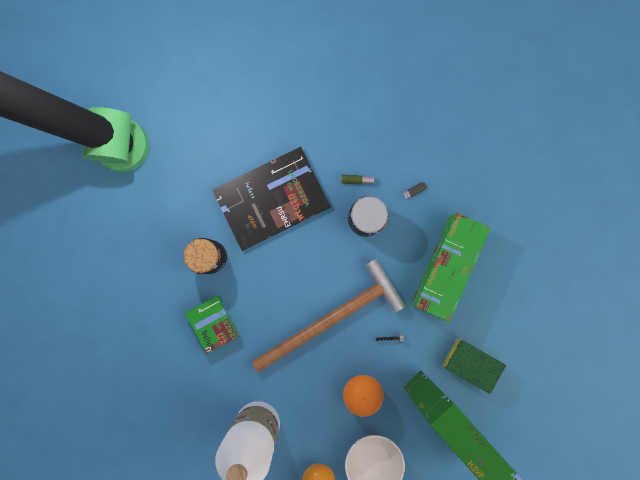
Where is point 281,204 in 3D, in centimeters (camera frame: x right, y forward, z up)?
(-7.7, 120.5, 7.1)

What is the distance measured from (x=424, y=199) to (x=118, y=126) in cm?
60.3

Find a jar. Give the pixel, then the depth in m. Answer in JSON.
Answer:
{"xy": [367, 216], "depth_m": 1.124}

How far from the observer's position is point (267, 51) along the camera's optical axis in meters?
1.24

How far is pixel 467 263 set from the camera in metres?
1.15

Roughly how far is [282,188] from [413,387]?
46.0 cm

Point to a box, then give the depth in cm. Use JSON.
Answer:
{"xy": [212, 324], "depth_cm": 118.1}

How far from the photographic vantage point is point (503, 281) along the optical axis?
47.76 inches

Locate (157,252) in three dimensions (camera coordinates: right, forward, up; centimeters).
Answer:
(-32.6, 121.6, -2.5)

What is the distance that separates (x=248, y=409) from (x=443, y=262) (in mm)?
461

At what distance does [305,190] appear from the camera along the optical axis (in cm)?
120.6

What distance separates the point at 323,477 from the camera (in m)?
1.14

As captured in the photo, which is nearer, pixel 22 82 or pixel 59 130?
pixel 22 82

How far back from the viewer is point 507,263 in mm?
1215

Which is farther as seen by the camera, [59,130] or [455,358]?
[455,358]

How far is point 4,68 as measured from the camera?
123.4 cm

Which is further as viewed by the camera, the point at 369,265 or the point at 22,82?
the point at 369,265

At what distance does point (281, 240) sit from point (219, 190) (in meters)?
0.16

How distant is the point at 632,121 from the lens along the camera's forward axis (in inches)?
48.38
